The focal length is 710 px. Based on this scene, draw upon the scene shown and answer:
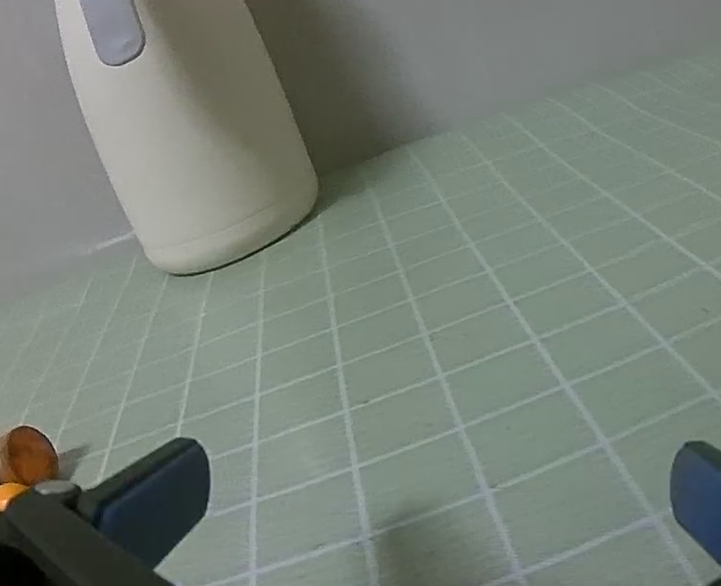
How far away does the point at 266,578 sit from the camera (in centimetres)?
19.9

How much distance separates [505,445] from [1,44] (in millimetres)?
510

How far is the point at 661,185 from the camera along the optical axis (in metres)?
0.33

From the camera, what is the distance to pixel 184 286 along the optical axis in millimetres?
446

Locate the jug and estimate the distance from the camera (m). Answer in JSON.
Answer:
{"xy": [172, 77], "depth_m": 0.394}

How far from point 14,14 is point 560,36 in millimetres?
440

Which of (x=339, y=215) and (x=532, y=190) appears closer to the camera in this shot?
(x=532, y=190)

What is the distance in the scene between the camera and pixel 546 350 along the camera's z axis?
0.25 meters

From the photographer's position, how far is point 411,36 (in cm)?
52.5

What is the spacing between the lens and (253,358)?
327 millimetres

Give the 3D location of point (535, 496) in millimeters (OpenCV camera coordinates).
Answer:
(48, 57, 188)

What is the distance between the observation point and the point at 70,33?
396 millimetres

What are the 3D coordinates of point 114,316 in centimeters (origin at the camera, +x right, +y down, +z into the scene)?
(-16.1, 1.5, 44.9)

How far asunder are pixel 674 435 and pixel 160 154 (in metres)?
0.33

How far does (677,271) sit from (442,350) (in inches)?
3.79

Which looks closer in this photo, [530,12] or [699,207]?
[699,207]

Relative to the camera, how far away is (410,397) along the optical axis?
25.5cm

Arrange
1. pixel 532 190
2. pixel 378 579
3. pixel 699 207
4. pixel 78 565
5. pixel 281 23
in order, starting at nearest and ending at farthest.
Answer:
pixel 78 565
pixel 378 579
pixel 699 207
pixel 532 190
pixel 281 23
